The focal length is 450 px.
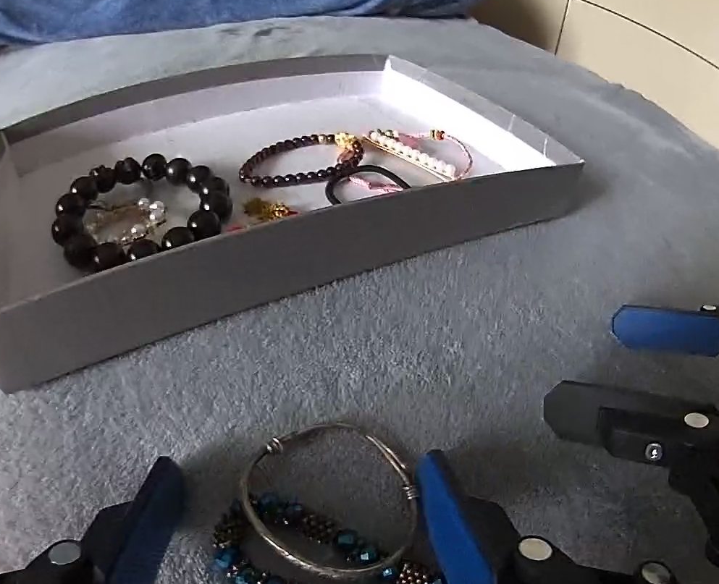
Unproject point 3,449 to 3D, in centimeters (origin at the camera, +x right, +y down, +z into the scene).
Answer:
(-10.8, 4.5, 9.8)

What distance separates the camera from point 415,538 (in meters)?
0.103

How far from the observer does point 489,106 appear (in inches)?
10.63

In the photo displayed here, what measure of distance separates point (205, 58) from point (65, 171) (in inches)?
10.78

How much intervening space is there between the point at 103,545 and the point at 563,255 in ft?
0.736

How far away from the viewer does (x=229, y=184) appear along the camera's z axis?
21.4 cm

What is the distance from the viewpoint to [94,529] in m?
0.068

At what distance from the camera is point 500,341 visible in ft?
0.526

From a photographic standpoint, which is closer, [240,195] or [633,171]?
[240,195]

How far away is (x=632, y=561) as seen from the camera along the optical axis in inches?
3.91

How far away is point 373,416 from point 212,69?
0.248 meters

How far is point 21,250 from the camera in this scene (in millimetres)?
163

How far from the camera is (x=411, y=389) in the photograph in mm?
139

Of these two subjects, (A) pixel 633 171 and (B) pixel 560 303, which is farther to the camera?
(A) pixel 633 171

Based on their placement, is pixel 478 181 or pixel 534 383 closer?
pixel 534 383

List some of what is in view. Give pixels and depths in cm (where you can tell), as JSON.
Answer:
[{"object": "silver bangle", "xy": [328, 502]}, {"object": "pink cord bracelet", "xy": [418, 153]}, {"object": "black hair tie", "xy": [364, 182]}, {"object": "dark red bead bracelet", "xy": [295, 161]}, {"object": "grey tray", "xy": [274, 265], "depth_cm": 14.4}, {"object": "black bead bracelet", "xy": [143, 211]}]

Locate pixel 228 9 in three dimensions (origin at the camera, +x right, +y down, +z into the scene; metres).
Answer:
(-0.236, -0.579, 0.740)

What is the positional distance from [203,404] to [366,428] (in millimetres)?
49
